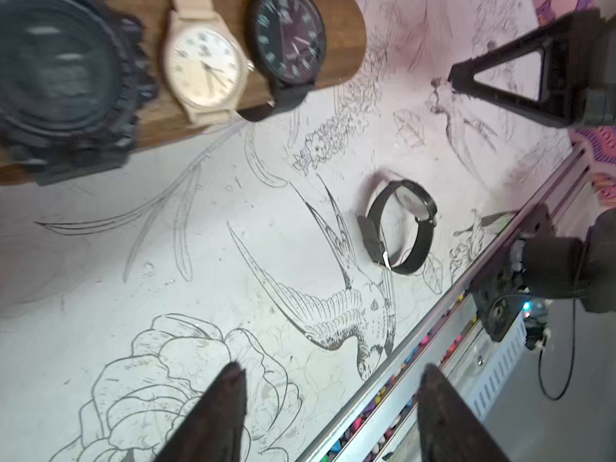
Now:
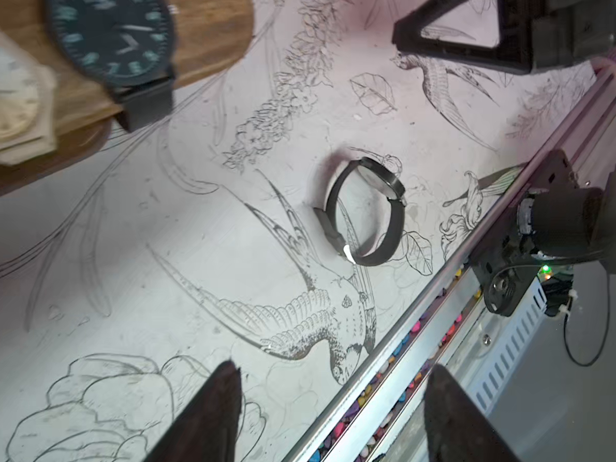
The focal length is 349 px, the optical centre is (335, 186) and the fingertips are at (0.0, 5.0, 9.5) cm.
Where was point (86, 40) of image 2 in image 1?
[270, 43]
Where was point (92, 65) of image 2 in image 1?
[270, 63]
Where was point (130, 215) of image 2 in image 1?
[217, 195]
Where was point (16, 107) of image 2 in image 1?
[220, 83]
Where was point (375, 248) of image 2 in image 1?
[400, 261]
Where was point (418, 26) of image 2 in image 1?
[473, 73]
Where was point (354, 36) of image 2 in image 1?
[399, 78]
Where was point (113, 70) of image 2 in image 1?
[281, 69]
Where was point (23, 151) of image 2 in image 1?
[212, 118]
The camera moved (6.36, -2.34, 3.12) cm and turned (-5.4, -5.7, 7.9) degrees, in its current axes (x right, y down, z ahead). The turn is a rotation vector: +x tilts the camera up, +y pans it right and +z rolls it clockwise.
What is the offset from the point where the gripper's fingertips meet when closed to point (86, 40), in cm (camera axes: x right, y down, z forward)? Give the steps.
In image 1: (270, 43)
Lens distortion: small
Corrected for the turn = (270, 43) rotated by (5.4, 5.7, -7.9) degrees = (282, 14)
Parallax in x = 282 - 86 = 196 px
Pixels from centre = 282 - 335 = -53 px
Depth = (focal length · move right - pixels from centre · move ahead) / parallax = (349 · 6.36 - (-53) · 3.12) / 196 = (2219.64 - (-165.36)) / 196 = 2385 / 196 = 12.2 cm
Right of the camera ≈ -8.7 cm
Down from the camera ≈ -4.8 cm
Offset = (right, down, depth) - fingertips = (-8.7, -4.8, 12.2) - (0.0, 5.0, 9.5) = (-8.7, -9.8, 2.7) cm
Between the fingers? no
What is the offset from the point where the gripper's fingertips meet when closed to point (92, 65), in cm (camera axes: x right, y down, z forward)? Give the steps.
In image 1: (270, 63)
Lens distortion: small
Corrected for the turn = (270, 63) rotated by (5.4, 5.7, -7.9) degrees = (285, 35)
Parallax in x = 285 - 92 = 193 px
Pixels from centre = 285 - 335 = -50 px
Depth = (focal length · move right - pixels from centre · move ahead) / parallax = (349 · 6.36 - (-50) · 3.12) / 193 = (2219.64 - (-156)) / 193 = 2375.64 / 193 = 12.3 cm
Right of the camera ≈ -8.5 cm
Down from the camera ≈ -4.0 cm
Offset = (right, down, depth) - fingertips = (-8.5, -4.0, 12.3) - (0.0, 5.0, 9.5) = (-8.5, -9.0, 2.8) cm
Between the fingers? no
